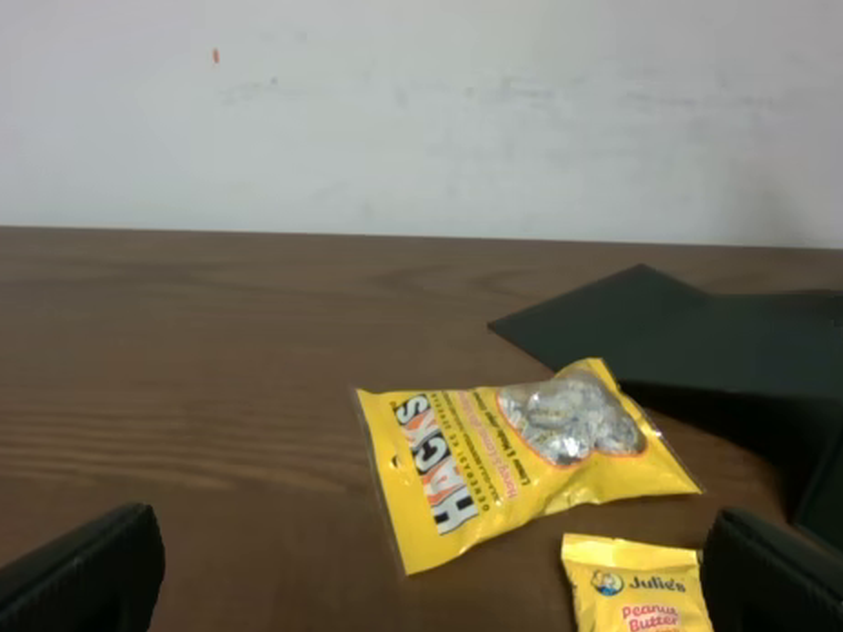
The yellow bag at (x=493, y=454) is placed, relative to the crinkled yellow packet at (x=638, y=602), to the left in this shot.
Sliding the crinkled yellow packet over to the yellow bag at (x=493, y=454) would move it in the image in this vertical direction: up.
